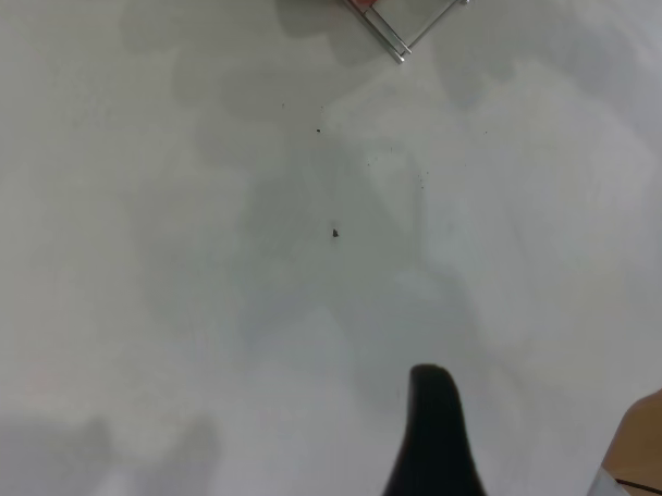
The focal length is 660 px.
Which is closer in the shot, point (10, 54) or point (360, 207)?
point (10, 54)

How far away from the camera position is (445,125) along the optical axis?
45.2 centimetres

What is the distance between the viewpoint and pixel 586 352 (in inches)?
18.14

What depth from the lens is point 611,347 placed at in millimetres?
472

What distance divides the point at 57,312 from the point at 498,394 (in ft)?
0.859

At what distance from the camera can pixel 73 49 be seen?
353 mm

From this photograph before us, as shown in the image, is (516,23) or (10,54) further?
(516,23)

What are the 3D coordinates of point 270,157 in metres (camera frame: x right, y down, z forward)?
(-0.035, -0.053, 0.388)

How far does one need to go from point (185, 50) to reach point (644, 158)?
37.0 cm

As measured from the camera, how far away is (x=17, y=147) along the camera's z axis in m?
0.328

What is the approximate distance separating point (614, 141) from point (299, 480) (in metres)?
0.361

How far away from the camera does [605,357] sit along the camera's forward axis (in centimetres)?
46.8

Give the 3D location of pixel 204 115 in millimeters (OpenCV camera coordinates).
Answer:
(-71, -74, 376)

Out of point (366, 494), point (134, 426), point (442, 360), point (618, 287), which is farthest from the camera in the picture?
point (618, 287)

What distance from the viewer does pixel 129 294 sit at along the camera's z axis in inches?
13.12

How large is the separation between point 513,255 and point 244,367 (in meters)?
0.206

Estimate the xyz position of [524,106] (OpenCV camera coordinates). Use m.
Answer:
(0.141, -0.104, 0.490)

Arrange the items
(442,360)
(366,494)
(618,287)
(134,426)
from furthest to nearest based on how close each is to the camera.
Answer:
1. (618,287)
2. (442,360)
3. (366,494)
4. (134,426)

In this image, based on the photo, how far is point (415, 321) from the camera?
0.403 m

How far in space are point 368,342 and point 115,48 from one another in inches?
8.40

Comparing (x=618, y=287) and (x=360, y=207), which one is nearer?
(x=360, y=207)

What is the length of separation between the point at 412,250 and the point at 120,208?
0.575 ft

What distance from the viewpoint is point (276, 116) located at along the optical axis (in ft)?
1.298
